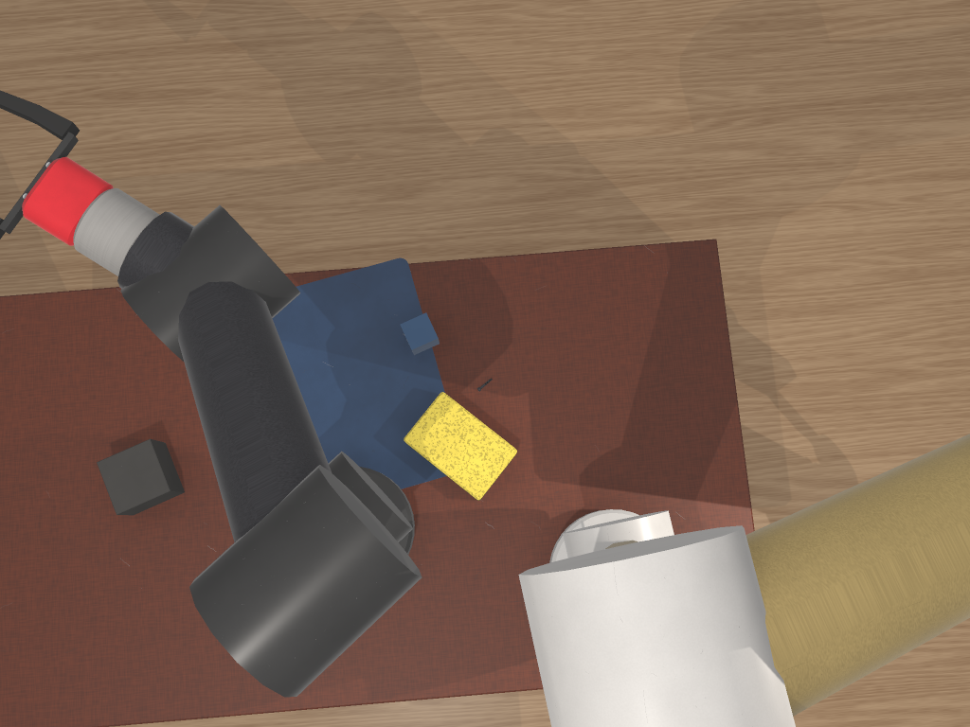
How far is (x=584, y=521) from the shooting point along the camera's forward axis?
1022 millimetres

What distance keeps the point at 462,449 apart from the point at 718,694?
678mm

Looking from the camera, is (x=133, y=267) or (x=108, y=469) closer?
(x=133, y=267)

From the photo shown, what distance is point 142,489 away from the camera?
101.2cm

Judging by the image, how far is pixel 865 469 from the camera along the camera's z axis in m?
1.689

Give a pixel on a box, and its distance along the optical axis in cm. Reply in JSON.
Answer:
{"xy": [140, 477], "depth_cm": 101.4}

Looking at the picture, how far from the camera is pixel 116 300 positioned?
1.102m

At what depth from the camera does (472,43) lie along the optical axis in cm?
183.4

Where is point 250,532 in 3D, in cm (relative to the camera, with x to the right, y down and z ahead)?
(-15.7, 11.3, 61.4)

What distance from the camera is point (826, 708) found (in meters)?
1.617

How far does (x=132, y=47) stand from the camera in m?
1.834

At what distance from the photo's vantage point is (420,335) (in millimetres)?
1058

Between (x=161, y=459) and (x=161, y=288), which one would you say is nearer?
(x=161, y=288)

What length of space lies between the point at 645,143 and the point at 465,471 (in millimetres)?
1000

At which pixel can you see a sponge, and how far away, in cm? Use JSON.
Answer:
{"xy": [460, 446], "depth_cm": 104.2}

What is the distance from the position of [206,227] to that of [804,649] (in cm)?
60.0

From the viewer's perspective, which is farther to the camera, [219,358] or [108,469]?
[108,469]

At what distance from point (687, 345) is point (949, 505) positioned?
2.102 ft

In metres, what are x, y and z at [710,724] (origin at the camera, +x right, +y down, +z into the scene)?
(0.092, 0.147, 0.373)
